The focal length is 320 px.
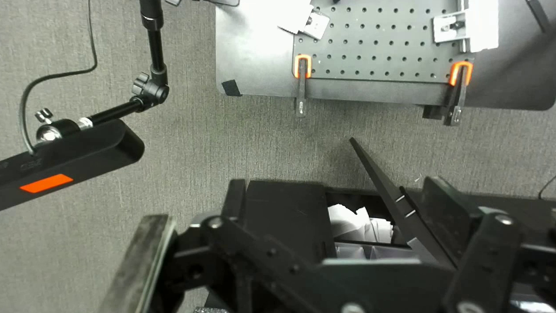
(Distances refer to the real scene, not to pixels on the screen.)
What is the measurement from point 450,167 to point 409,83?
3.145 feet

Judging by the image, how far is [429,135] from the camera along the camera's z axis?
135.8cm

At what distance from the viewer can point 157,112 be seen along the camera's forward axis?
1.392 meters

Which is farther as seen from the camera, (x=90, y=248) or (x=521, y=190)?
(x=90, y=248)

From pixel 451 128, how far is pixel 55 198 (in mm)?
1822

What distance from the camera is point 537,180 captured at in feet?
4.576

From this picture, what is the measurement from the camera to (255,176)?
57.65 inches

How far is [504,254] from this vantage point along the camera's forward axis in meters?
0.091

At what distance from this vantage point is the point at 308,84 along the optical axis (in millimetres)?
620

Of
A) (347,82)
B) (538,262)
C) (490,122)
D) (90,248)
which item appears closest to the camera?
(538,262)

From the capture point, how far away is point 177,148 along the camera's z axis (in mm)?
1438

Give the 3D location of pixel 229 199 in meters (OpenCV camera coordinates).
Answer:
(-0.020, 0.018, 0.134)

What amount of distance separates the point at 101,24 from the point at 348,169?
3.897ft

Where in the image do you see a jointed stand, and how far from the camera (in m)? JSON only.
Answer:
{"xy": [66, 161], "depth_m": 0.282}

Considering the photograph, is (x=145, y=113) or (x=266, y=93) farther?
(x=145, y=113)

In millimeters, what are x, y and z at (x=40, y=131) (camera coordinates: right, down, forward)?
(-233, -25, 317)

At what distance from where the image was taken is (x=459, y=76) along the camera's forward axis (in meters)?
0.568

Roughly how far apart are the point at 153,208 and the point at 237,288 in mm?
1573
